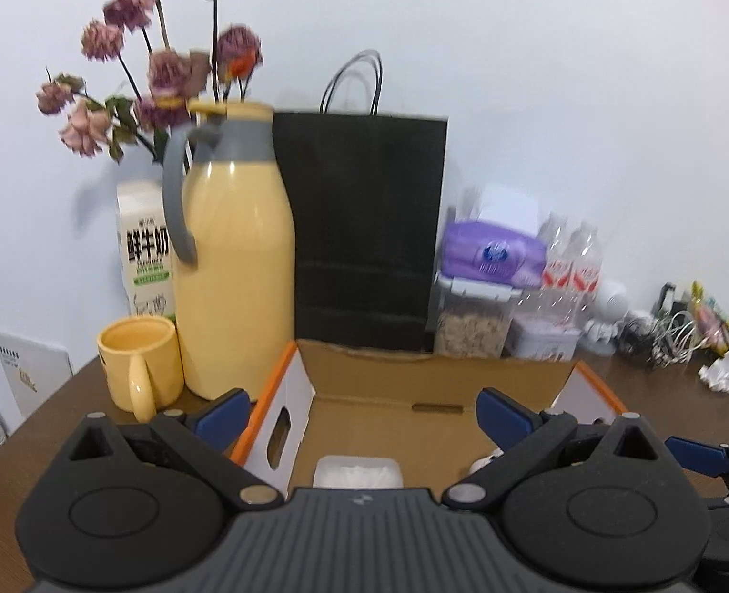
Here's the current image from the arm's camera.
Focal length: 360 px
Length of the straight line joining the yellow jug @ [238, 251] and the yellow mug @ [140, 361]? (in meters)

Around 0.146 m.

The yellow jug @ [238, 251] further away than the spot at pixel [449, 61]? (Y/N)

N.

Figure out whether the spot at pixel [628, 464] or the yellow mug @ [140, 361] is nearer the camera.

The spot at pixel [628, 464].

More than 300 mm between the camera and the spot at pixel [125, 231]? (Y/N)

Y.

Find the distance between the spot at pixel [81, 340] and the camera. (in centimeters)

Around 64.6 cm.

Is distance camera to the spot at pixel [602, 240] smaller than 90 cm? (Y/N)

Y.

